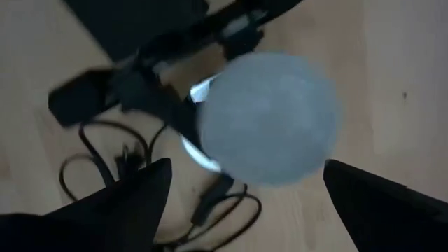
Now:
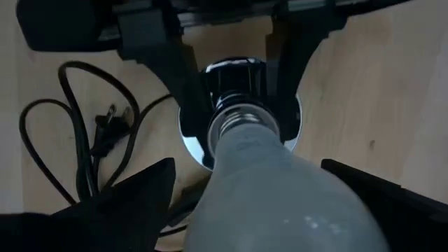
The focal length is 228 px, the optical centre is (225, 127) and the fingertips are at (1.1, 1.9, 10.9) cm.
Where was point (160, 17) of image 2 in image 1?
[140, 75]
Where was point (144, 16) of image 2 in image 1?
[130, 78]
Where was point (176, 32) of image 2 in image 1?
[155, 80]
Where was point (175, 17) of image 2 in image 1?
[150, 71]
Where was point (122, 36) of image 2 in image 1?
[119, 96]
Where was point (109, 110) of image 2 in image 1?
[123, 150]
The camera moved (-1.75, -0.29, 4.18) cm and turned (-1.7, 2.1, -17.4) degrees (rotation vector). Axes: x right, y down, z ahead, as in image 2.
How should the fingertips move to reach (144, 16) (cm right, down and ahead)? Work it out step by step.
Same point in image 1: (130, 78)
Lens distortion: small
With the camera's turn undone = (130, 78) rotated by (1.7, -2.1, 17.4) degrees = (140, 42)
Parallax in y = 42 - 16 = 26 px
Pixels from centre = 42 - 127 = -85 px
Depth = (focal length * move down - pixels from centre * move ahead) / parallax = (228 * (-0.29) - (-85) * 4.18) / 26 = (-66.12 - (-355.3)) / 26 = 289.18 / 26 = 11.1 cm
Right of the camera = (x - centre x) * depth / focal length = (144 - 225) * 11.1 / 228 = -3.9 cm
Down from the camera = (y - centre y) * depth / focal length = (16 - 127) * 11.1 / 228 = -5.4 cm
Offset = (right, down, depth) - fingertips = (-3.9, -5.4, 11.1) - (1.1, 1.9, 10.9) = (-5.0, -7.3, 0.2) cm
Between the fingers? no
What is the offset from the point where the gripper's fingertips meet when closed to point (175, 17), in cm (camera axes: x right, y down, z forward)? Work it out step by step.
Same point in image 1: (150, 71)
Lens distortion: small
With the camera's turn undone = (150, 71) rotated by (1.7, -2.1, 17.4) degrees = (162, 42)
Parallax in y = 42 - 17 = 25 px
Pixels from centre = 42 - 127 = -85 px
Depth = (focal length * move down - pixels from centre * move ahead) / parallax = (228 * (-0.29) - (-85) * 4.18) / 25 = (-66.12 - (-355.3)) / 25 = 289.18 / 25 = 11.6 cm
Right of the camera = (x - centre x) * depth / focal length = (175 - 225) * 11.6 / 228 = -2.5 cm
Down from the camera = (y - centre y) * depth / focal length = (17 - 127) * 11.6 / 228 = -5.6 cm
Offset = (right, down, depth) - fingertips = (-2.5, -5.6, 11.6) - (1.1, 1.9, 10.9) = (-3.6, -7.5, 0.7) cm
Between the fingers? no
